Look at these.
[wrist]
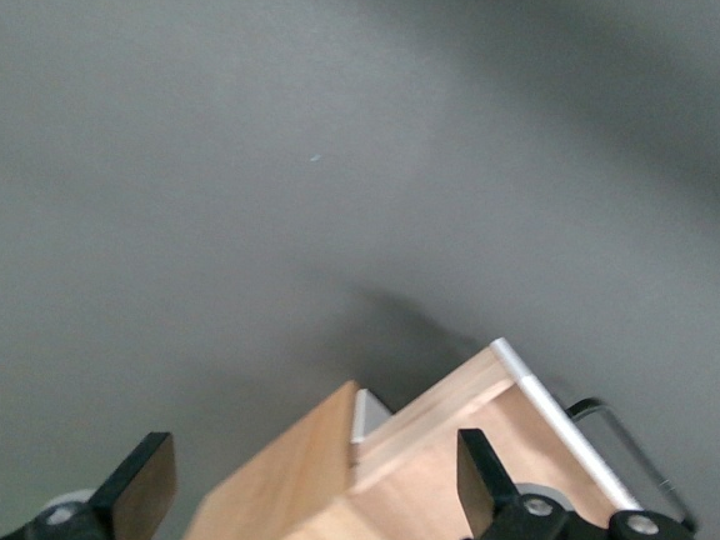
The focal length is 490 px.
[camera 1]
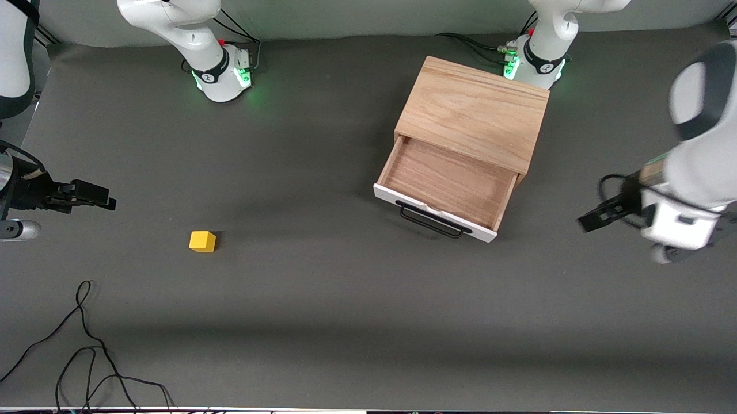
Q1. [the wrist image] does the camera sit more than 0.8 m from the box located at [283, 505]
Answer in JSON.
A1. {"answer": false}

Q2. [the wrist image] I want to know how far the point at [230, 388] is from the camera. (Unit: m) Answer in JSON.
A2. {"answer_m": 0.575}

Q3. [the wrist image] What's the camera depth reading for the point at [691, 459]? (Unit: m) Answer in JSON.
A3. {"answer_m": 0.569}

